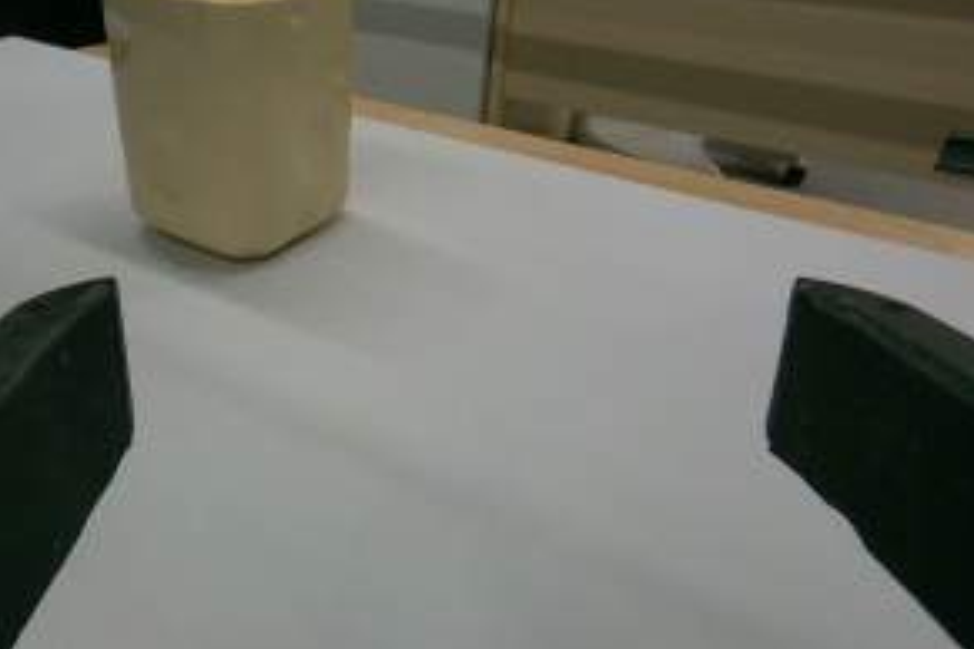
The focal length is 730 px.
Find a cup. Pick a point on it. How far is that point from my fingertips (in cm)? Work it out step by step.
Where the fingertips would meet: at (440, 306), depth: about 11.2 cm
Cup: at (232, 105), depth: about 27.2 cm
Forward = object depth - fingertip depth = 27.2 - 11.2 = 16.0 cm
Right of the fingertips: about -6.5 cm
Down from the fingertips: about -6.6 cm
Total distance = sqrt(forward^2 + right^2 + down^2) = sqrt(16.0^2 + (-6.5)^2 + (-6.6)^2) = 18.5 cm
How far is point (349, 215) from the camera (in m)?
0.358
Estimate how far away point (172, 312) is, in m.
0.280
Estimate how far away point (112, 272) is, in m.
0.304
